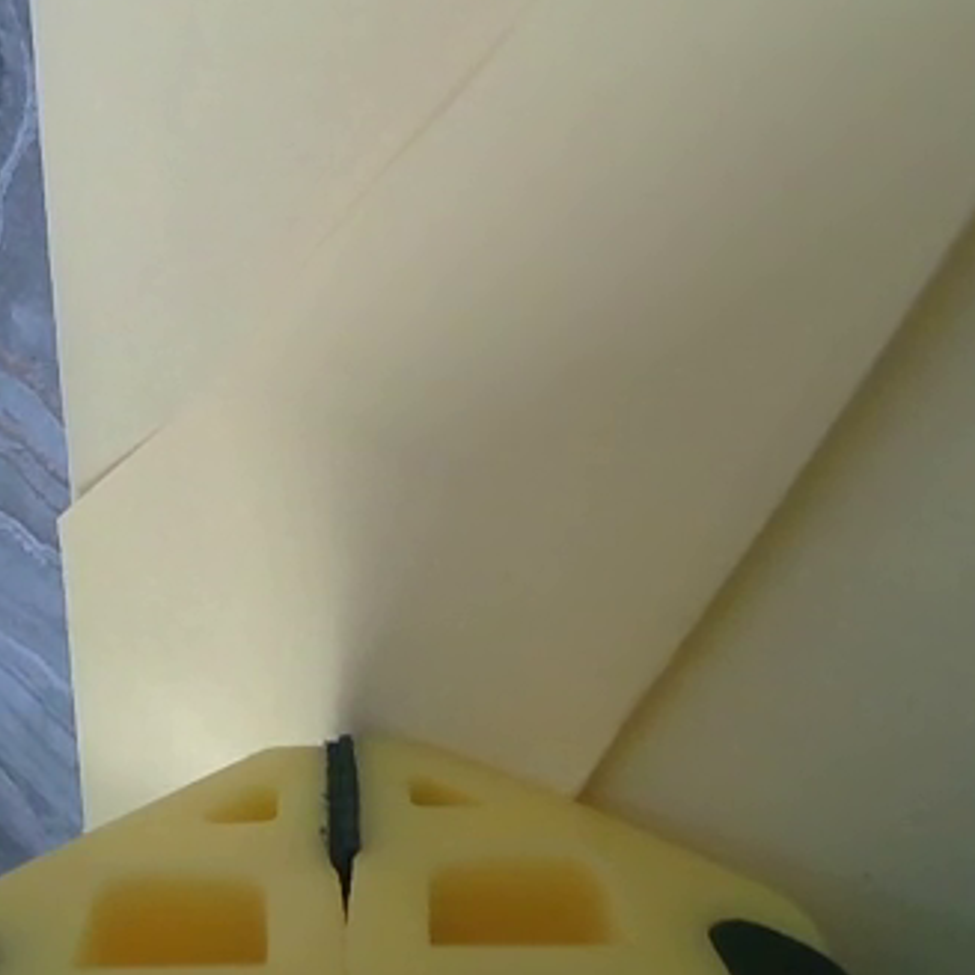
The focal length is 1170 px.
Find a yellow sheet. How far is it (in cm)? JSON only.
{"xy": [453, 512], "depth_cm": 8.1}
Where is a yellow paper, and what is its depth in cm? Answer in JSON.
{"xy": [973, 705], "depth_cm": 6.0}
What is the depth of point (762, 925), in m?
0.062
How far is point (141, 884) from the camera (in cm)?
7.0
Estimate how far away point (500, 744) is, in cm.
8.4
